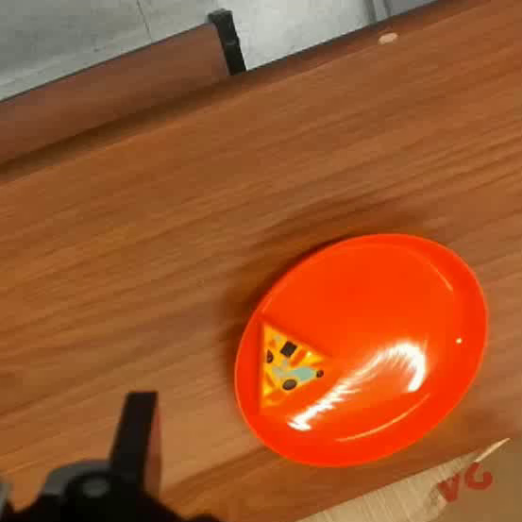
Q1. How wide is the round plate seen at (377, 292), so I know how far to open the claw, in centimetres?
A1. That'd be about 19.0 cm.

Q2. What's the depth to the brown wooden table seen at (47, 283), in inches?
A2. The camera is 16.9 in from the brown wooden table seen at (47, 283).

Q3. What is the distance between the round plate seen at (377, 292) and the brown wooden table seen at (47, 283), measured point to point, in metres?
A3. approx 0.223 m

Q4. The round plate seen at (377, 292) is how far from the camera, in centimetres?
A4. About 48.6 cm.

